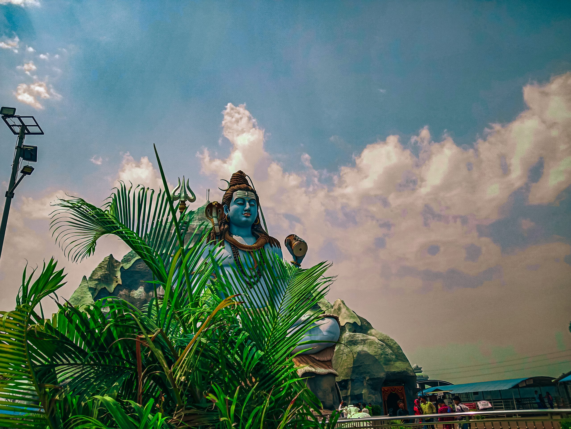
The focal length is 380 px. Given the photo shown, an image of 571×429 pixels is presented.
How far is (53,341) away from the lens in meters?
1.37

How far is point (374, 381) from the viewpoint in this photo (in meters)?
17.3

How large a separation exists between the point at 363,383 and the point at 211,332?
58.3 ft

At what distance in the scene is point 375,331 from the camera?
20.7 meters

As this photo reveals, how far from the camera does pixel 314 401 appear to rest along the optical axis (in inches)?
62.8

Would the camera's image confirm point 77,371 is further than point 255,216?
No

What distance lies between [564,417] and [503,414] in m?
0.89

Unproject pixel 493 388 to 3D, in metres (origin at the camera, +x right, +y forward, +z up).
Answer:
(10.77, 19.81, -9.01)

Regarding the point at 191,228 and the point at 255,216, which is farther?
the point at 191,228

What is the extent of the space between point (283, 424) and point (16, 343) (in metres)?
0.95

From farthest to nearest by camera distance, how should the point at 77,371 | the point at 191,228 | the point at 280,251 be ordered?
the point at 191,228 → the point at 280,251 → the point at 77,371

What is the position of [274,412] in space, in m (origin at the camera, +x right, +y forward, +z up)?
(-0.04, 1.53, -0.79)

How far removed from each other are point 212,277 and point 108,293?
854 inches

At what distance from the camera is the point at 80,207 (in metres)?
1.94

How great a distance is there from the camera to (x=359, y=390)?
685 inches

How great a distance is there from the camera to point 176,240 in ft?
6.24

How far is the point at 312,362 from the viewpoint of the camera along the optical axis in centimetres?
567

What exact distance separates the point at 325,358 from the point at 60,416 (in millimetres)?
4924

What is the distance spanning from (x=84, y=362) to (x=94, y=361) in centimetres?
10

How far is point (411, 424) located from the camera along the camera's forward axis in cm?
472

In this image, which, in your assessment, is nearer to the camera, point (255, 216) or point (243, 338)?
point (243, 338)

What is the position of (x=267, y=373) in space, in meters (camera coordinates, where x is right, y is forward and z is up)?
(-0.07, 1.53, -0.64)

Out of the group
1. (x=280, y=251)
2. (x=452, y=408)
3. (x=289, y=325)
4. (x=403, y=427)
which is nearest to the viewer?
(x=289, y=325)
